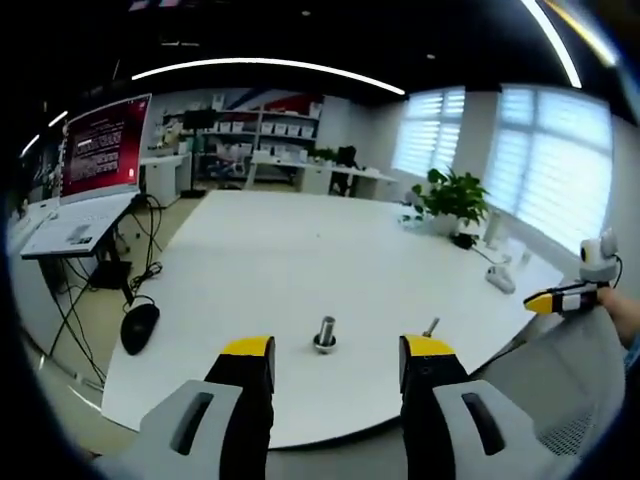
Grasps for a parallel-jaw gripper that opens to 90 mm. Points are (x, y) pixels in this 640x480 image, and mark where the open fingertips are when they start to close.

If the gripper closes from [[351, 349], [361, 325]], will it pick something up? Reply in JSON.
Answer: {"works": false, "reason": "misses"}

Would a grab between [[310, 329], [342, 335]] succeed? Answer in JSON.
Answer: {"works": true}

